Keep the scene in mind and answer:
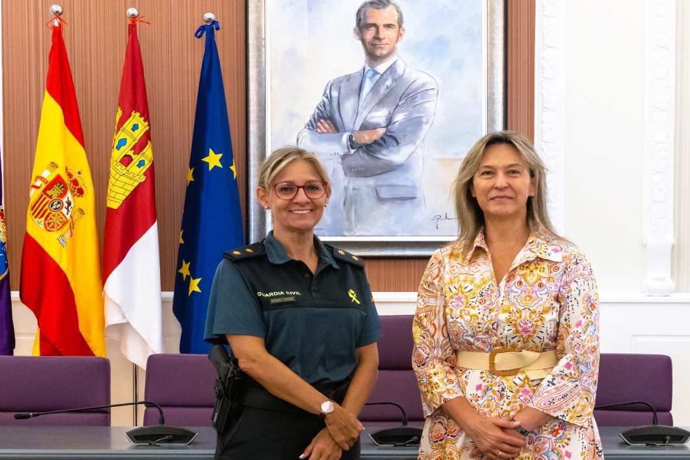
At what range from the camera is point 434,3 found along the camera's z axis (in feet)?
13.4

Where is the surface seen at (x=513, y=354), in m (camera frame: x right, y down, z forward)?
(0.40, 0.30, 1.83)

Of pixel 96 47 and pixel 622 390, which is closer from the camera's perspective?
pixel 622 390

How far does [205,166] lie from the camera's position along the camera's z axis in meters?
3.82

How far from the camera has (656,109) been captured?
407cm

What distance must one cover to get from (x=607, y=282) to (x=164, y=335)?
2.39 metres

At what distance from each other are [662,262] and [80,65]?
325 cm

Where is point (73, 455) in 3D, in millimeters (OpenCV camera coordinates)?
(-723, 599, 2038)

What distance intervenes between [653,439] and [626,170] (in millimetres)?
2209

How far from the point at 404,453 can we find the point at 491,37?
2635 millimetres

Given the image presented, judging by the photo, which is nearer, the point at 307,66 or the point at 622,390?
the point at 622,390

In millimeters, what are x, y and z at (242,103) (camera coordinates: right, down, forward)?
(-546, -676, 4125)

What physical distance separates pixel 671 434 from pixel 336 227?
222 cm

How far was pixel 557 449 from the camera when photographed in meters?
1.79

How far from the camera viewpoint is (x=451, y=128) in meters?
4.09

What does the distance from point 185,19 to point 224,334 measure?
9.03ft

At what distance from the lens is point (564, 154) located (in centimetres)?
409

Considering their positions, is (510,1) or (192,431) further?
(510,1)

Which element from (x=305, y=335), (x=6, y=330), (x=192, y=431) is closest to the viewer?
(x=305, y=335)

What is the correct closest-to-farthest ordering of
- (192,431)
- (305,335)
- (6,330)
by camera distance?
(305,335)
(192,431)
(6,330)

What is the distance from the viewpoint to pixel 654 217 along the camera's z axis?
13.3 ft

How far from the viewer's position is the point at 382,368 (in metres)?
2.85

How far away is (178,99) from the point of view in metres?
4.12
